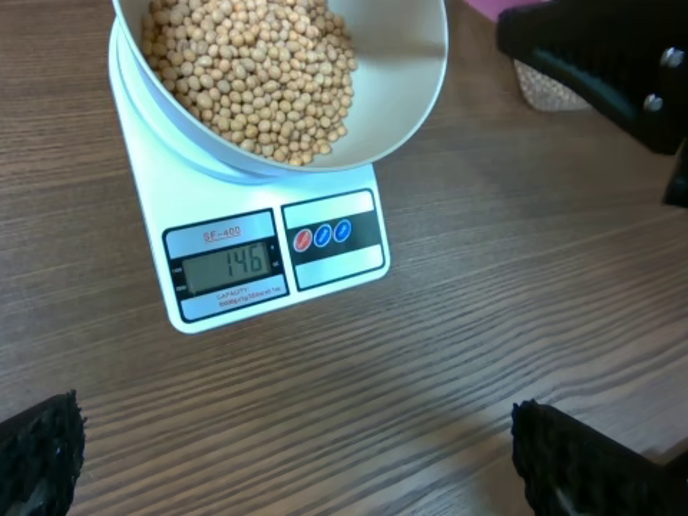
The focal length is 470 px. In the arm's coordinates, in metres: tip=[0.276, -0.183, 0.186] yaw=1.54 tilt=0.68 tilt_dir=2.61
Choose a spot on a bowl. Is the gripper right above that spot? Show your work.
Bowl: pixel (399, 27)
Spot straight below the gripper: (187, 354)
Offset right in the image ~ 0.103 m
Offset up in the image ~ 0.190 m
Image right, in the arm's axes = (cos(yaw), sin(yaw)) = (cos(1.54), sin(1.54)) = (0.031, 1.000)
Image up, in the arm's axes = (-sin(yaw), cos(yaw)) = (-1.000, 0.031)
Move = offset right * image right + offset up * image up = 0.103 * (0.031, 1.000) + 0.190 * (-1.000, 0.031) = (-0.187, 0.109) m
Target = tip + move = (0.276, -0.183) + (-0.187, 0.109) = (0.089, -0.074) m
Distance to move = sqrt((-0.187)**2 + 0.109**2) = 0.216 m
Lined up (within 0.02 m)? 0.216 >= 0.02, so no
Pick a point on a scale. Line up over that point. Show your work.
Scale: pixel (265, 241)
Spot straight below the gripper: (187, 354)
Offset right in the image ~ 0.042 m
Offset up in the image ~ 0.068 m
Image right, in the arm's axes = (cos(yaw), sin(yaw)) = (cos(1.54), sin(1.54)) = (0.031, 1.000)
Image up, in the arm's axes = (-sin(yaw), cos(yaw)) = (-1.000, 0.031)
Move = offset right * image right + offset up * image up = 0.042 * (0.031, 1.000) + 0.068 * (-1.000, 0.031) = (-0.067, 0.044) m
Target = tip + move = (0.276, -0.183) + (-0.067, 0.044) = (0.209, -0.139) m
Distance to move = sqrt((-0.067)**2 + 0.044**2) = 0.080 m
Already lined up (within 0.02 m)? 0.080 >= 0.02, so no
